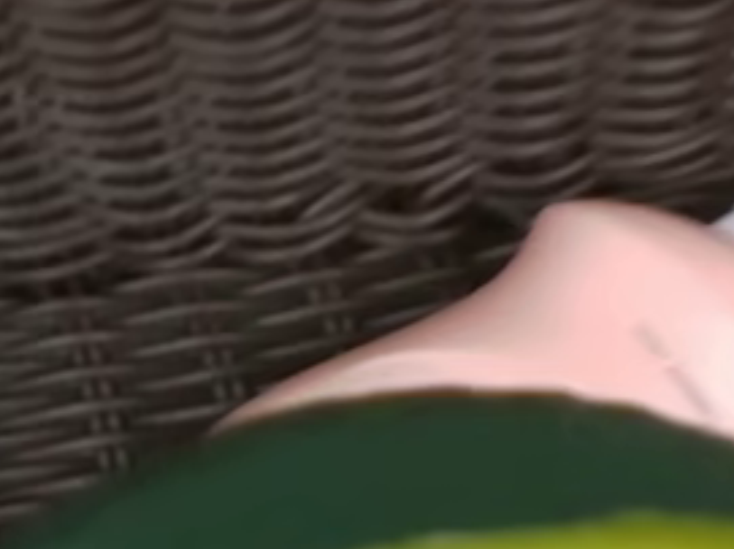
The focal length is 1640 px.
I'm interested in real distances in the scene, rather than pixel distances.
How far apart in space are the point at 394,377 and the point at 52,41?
0.069 m

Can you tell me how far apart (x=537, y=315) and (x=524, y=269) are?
0.014 m

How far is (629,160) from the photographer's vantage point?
0.287 metres

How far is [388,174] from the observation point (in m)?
0.282

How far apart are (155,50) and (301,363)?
6.7 cm

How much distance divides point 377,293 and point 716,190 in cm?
6.0

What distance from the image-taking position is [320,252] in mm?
288

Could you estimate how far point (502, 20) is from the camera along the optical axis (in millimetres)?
254

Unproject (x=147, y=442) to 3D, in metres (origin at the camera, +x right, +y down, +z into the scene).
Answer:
(-0.037, 0.029, 0.278)

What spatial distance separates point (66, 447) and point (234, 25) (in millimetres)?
81

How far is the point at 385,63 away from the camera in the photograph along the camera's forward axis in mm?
257

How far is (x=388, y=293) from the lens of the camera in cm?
28.8

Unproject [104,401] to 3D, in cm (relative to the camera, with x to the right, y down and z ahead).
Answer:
(-4.5, 2.2, 27.9)

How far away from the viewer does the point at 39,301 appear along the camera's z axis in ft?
0.931

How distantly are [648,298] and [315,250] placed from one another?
6.6cm

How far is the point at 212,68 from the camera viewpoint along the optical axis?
0.250 metres

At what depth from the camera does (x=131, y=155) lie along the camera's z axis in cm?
26.9

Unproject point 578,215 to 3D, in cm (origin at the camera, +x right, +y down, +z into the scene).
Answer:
(3.3, -0.9, 26.1)
